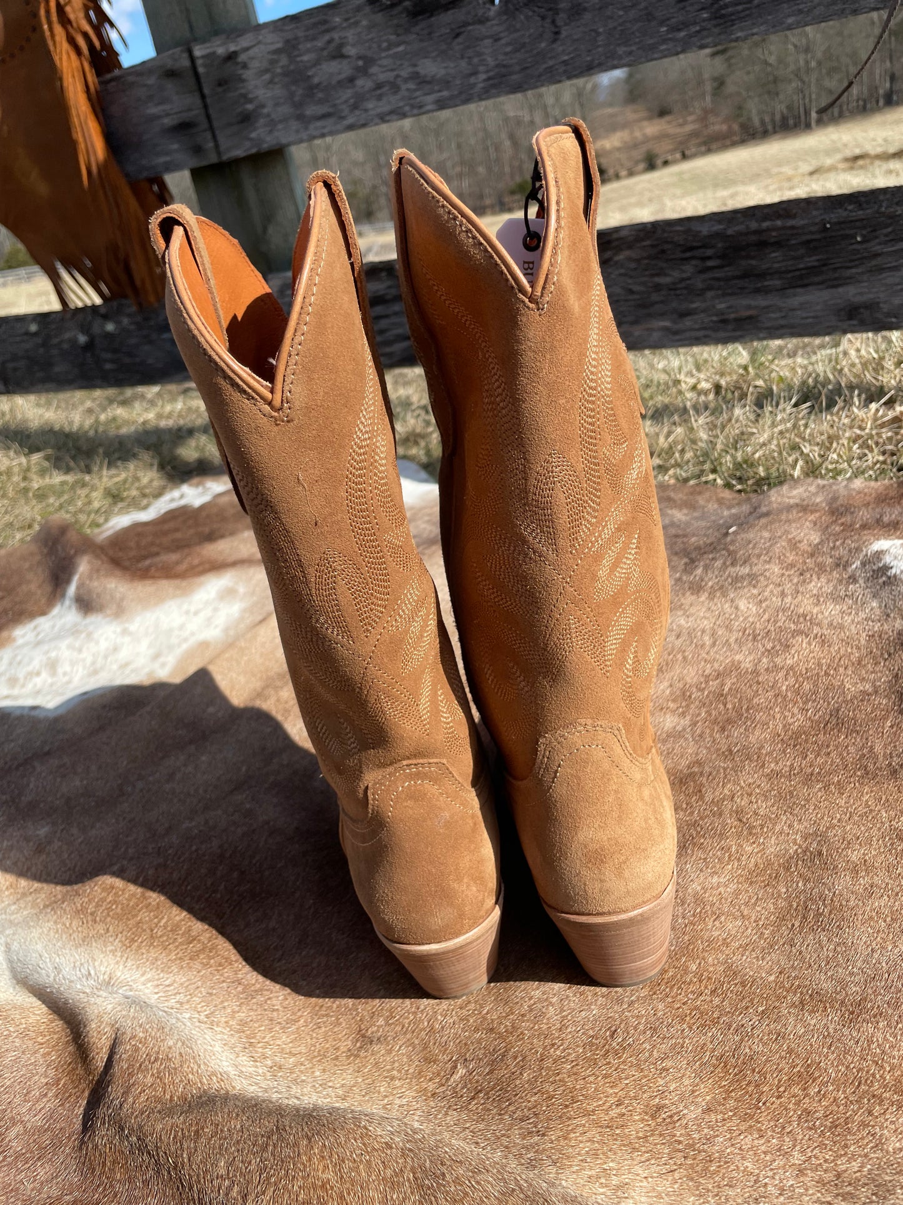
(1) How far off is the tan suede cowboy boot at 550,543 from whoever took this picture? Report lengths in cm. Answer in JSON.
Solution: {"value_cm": 46.9}
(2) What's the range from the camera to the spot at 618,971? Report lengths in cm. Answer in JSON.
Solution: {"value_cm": 48.5}
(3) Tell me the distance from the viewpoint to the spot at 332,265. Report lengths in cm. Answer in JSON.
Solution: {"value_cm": 43.5}
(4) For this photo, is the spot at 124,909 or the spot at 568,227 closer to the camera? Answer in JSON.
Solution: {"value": "spot at 568,227"}
